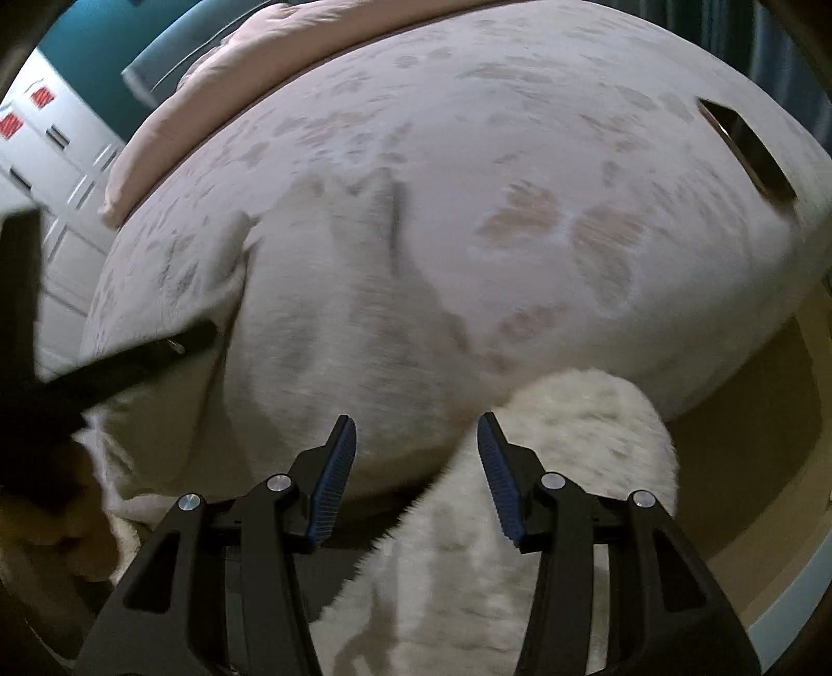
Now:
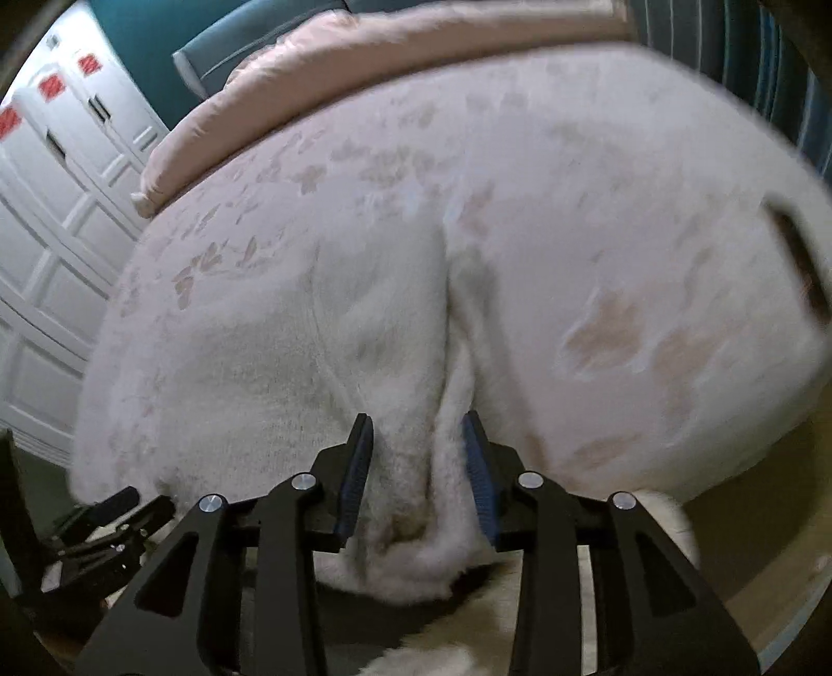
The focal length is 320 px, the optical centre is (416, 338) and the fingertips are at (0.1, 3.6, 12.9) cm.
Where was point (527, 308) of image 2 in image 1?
[438, 209]
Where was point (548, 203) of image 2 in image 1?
[462, 125]
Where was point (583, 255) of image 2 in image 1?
[495, 159]
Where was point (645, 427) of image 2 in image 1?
[573, 298]
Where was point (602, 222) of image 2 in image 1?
[516, 131]
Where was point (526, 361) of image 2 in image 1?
[440, 252]
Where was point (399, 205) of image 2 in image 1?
[328, 157]
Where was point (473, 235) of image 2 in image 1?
[391, 163]
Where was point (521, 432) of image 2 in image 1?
[439, 314]
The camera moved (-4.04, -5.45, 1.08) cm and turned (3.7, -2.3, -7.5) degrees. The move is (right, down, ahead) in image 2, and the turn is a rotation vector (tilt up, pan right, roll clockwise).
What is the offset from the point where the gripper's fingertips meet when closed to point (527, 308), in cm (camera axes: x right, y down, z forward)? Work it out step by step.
In image 1: (438, 209)
Lens distortion: too large to triangulate
Depth: about 21.2 cm
Right of the camera: about 7.7 cm
Down from the camera: about -2.0 cm
Offset = (right, down, depth) - fingertips = (7.7, -2.0, 21.2) - (0.1, 3.6, 12.9) = (7.6, -5.6, 8.3) cm
Between the fingers? no
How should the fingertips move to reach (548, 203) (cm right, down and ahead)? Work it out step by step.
In image 1: (462, 125)
Lens distortion: too large to triangulate
Depth: about 25.0 cm
Right of the camera: about 11.8 cm
Down from the camera: about -12.1 cm
Offset = (right, down, depth) - fingertips = (11.8, -12.1, 25.0) - (0.1, 3.6, 12.9) = (11.7, -15.7, 12.1) cm
Between the fingers? no
